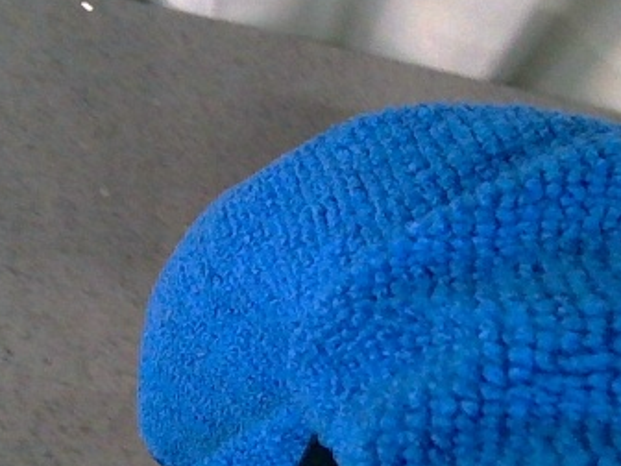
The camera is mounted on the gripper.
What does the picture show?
A close-up of a bright blue, fuzzy textured cloth on a speckled grey-brown surface, with something pale and blurry behind it.
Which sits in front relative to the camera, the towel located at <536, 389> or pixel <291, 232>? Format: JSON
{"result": "towel located at <536, 389>"}
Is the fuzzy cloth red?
No, the fuzzy cloth is blue.
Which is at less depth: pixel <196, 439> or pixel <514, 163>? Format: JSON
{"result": "pixel <514, 163>"}
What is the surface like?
A speckled grey-brown surface
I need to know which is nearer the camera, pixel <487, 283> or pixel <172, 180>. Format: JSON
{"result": "pixel <487, 283>"}
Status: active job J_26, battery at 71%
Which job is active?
The active job is J_26.
